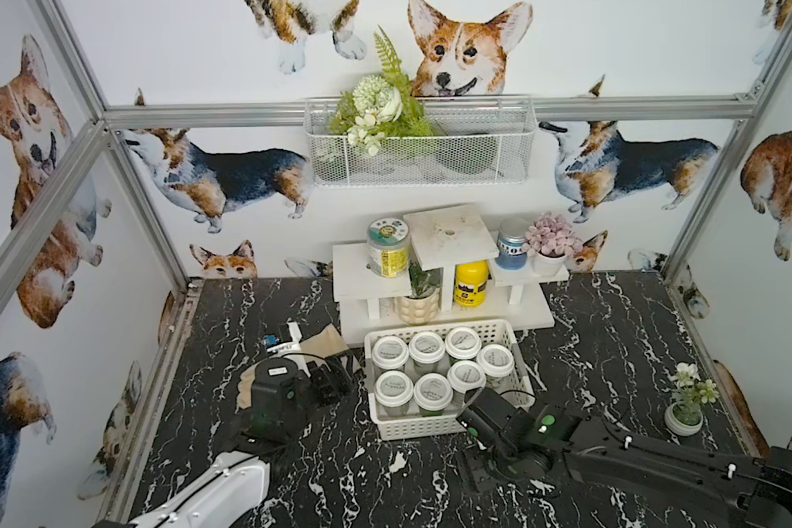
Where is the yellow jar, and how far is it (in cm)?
(471, 277), 108.4 cm
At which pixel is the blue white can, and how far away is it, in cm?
(511, 254), 100.1 cm
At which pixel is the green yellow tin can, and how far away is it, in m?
(389, 238), 0.964 m
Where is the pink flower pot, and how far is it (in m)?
(549, 240), 0.943 m
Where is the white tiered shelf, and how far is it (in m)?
(455, 278), 1.086 m
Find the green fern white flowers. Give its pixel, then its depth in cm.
(385, 106), 78.7 cm
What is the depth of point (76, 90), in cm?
88.1
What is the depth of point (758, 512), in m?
0.438
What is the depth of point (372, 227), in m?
0.993
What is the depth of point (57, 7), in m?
0.803
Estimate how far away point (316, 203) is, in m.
1.122
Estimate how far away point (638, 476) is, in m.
0.525
